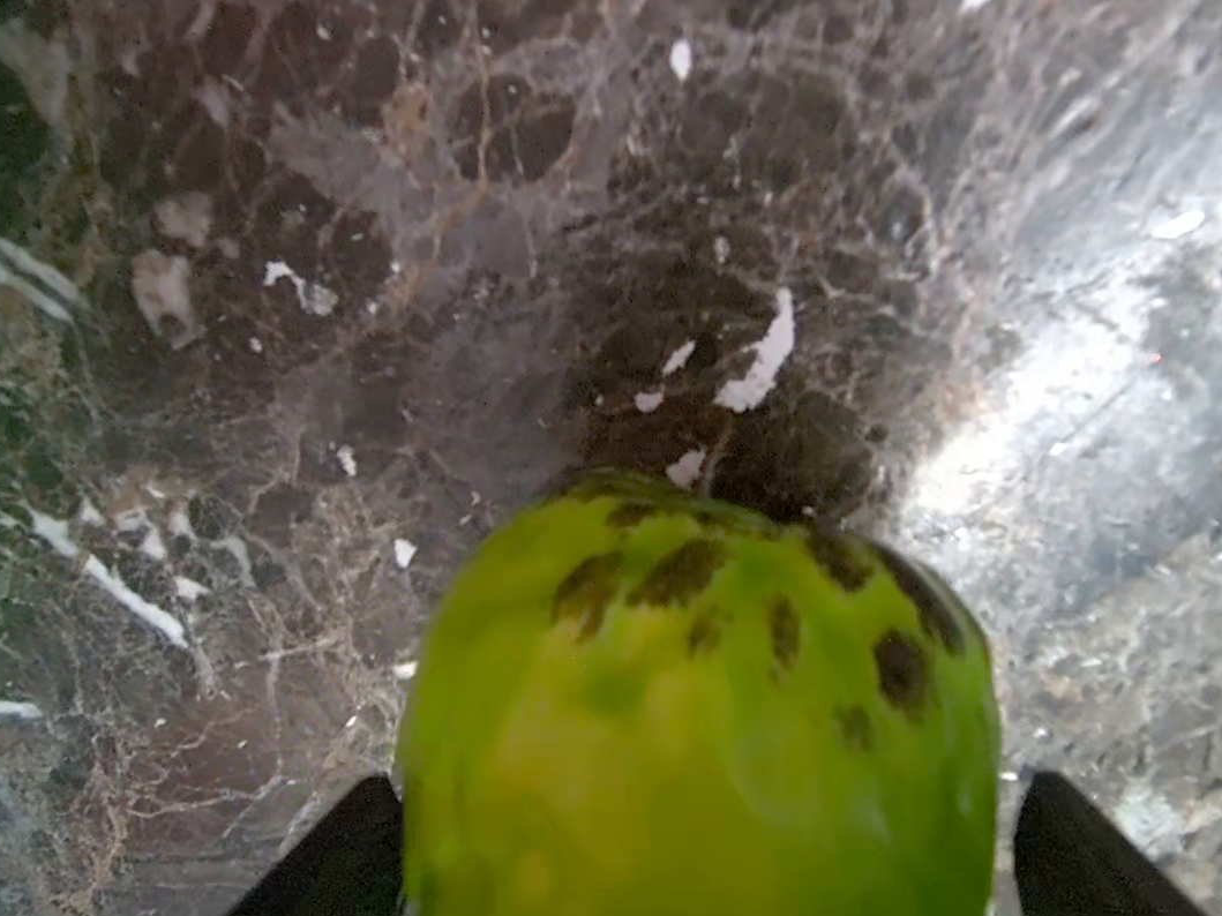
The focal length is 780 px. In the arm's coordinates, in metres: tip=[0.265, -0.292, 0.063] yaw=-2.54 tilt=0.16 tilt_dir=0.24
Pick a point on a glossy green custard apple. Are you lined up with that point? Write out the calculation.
Glossy green custard apple: at (705, 726)
Where the gripper would land: (745, 563)
Error right in the picture ≈ 0.003 m
Error up in the picture ≈ 0.029 m, ignoring height (the point only appears below the landing spot because of the viewpoint)
Picture right, in the arm's axes = (cos(yaw), sin(yaw)) = (cos(-2.54), sin(-2.54)) = (-0.824, -0.566)
Picture up, in the arm's axes = (-sin(yaw), cos(yaw)) = (0.566, -0.824)
Move = error right × picture right + error up × picture up = 0.003 × (-0.824, -0.566) + 0.029 × (0.566, -0.824) = (0.014, -0.026) m
Goal = tip + move = (0.265, -0.292) + (0.014, -0.026) = (0.279, -0.318) m
Length of the move = √(0.014² + (-0.026)²) = 0.030 m
Lined up (within 0.02 m)? 0.030 ≥ 0.02, so no
